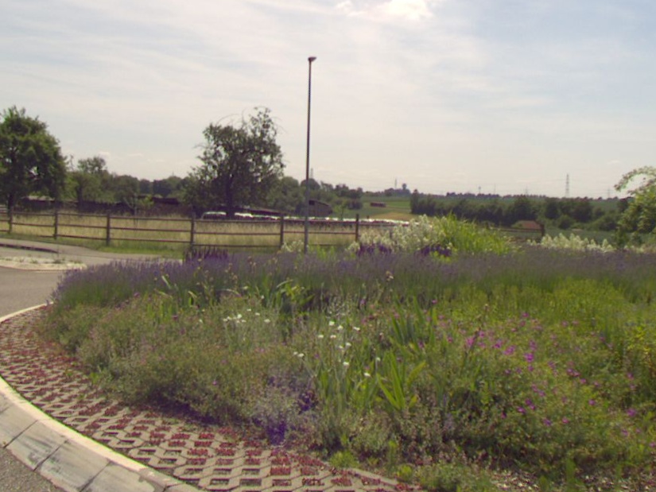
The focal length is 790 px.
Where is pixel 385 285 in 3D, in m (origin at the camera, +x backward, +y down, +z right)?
(-7.16, 0.33, 0.48)

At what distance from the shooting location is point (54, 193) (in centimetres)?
5450

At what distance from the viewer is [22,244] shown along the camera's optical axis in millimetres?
36045

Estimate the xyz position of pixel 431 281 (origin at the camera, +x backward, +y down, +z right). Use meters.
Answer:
(-7.21, 0.29, 0.88)

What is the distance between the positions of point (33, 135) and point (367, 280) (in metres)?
52.8

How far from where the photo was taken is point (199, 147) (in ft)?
171

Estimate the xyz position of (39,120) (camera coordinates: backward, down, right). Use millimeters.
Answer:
(-54798, -8746, -20851)

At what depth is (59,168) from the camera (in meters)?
54.3

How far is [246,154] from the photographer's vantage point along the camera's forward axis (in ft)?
169

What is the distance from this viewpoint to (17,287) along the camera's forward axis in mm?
17332

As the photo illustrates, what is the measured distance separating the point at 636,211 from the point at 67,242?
28950 millimetres

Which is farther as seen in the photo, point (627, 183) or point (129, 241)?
point (129, 241)

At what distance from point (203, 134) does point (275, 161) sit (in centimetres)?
498

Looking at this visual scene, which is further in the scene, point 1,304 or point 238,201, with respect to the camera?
point 238,201

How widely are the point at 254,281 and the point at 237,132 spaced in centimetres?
4395

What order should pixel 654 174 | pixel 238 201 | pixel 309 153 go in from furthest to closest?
pixel 238 201 → pixel 309 153 → pixel 654 174

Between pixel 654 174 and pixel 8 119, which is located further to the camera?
pixel 8 119

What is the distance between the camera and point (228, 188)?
5235 centimetres

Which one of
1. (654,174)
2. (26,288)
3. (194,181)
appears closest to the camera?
(654,174)

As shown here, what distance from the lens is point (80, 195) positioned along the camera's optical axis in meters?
65.4

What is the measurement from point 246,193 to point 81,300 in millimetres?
37364

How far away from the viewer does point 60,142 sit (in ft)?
181

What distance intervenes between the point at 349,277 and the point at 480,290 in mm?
1202
